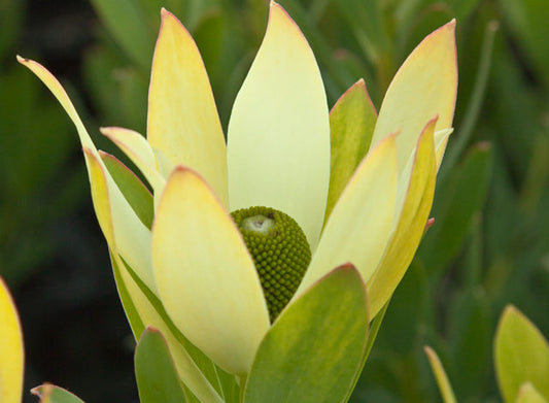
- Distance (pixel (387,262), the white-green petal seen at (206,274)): 3.4 cm.
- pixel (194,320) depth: 21.7 cm.
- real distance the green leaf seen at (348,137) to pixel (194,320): 5.8 cm.
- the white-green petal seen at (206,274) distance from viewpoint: 21.0 cm.
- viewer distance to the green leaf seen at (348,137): 25.3 cm.
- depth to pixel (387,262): 22.2 cm.
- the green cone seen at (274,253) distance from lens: 23.3 cm.
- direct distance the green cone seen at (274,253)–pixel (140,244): 2.5 cm.
